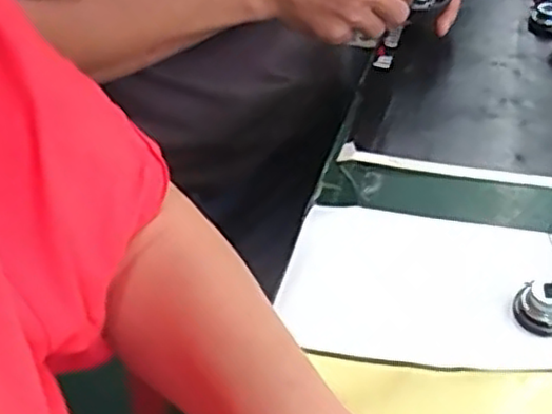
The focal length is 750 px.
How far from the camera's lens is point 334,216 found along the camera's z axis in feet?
1.649

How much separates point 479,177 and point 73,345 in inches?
12.27

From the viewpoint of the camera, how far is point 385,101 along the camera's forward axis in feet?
2.011

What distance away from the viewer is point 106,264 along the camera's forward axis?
0.346 metres

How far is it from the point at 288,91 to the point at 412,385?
40.0 cm

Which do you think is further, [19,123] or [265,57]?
[265,57]

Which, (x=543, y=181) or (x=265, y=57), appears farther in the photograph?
(x=265, y=57)

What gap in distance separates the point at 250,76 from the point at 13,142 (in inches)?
17.79

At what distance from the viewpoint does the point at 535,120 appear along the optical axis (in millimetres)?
573

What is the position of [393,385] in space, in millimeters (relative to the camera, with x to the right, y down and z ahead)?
(63, 93, 393)

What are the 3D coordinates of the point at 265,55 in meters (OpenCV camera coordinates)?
(-0.008, -0.146, 0.717)

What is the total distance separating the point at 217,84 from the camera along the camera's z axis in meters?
0.688

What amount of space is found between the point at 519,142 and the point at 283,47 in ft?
0.889

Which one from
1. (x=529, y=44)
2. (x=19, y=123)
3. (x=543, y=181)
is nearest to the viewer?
(x=19, y=123)

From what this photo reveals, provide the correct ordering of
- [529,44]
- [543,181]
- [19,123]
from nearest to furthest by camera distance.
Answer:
1. [19,123]
2. [543,181]
3. [529,44]

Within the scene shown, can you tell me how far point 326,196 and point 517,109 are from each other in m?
0.191

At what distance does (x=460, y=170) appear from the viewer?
524mm

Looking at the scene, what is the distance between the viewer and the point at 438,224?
18.91 inches

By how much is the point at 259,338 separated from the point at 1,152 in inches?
4.93

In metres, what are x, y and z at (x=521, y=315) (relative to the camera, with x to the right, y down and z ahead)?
(0.141, 0.062, 0.416)

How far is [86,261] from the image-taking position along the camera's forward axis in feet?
1.085

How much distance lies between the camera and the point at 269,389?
294 mm
